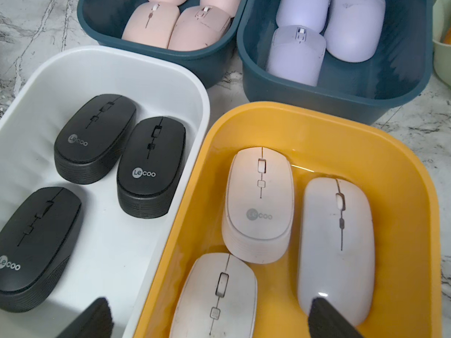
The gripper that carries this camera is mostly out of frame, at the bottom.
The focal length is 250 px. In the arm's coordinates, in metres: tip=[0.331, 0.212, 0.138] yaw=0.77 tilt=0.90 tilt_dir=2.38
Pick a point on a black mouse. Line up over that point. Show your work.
Black mouse: pixel (25, 261)
Spot straight below the gripper: (218, 309)
Gap right in the picture ≈ -0.151 m
Gap up in the picture ≈ 0.029 m
Picture right, in the arm's axes = (cos(yaw), sin(yaw)) = (cos(0.77), sin(0.77)) = (0.718, 0.696)
Picture up, in the arm's axes = (-sin(yaw), cos(yaw)) = (-0.696, 0.718)
Move = gap right × picture right + gap up × picture up = -0.151 × (0.718, 0.696) + 0.029 × (-0.696, 0.718) = (-0.129, -0.084) m
Target = tip + move = (0.331, 0.212) + (-0.129, -0.084) = (0.202, 0.128) m
Length of the move = √((-0.129)² + (-0.084)²) = 0.154 m
Lined up before moving (within 0.02 m)? 0.154 ≥ 0.02, so no
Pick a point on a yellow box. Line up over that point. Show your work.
Yellow box: pixel (328, 145)
Spot straight below the gripper: (218, 309)
Gap right in the picture ≈ 0.093 m
Gap up in the picture ≈ 0.117 m
Picture right, in the arm's axes = (cos(yaw), sin(yaw)) = (cos(0.77), sin(0.77)) = (0.718, 0.696)
Picture up, in the arm's axes = (-sin(yaw), cos(yaw)) = (-0.696, 0.718)
Move = gap right × picture right + gap up × picture up = 0.093 × (0.718, 0.696) + 0.117 × (-0.696, 0.718) = (-0.015, 0.149) m
Target = tip + move = (0.331, 0.212) + (-0.015, 0.149) = (0.316, 0.361) m
Length of the move = √((-0.015)² + 0.149²) = 0.150 m
Lined up before moving (within 0.02 m)? 0.150 ≥ 0.02, so no
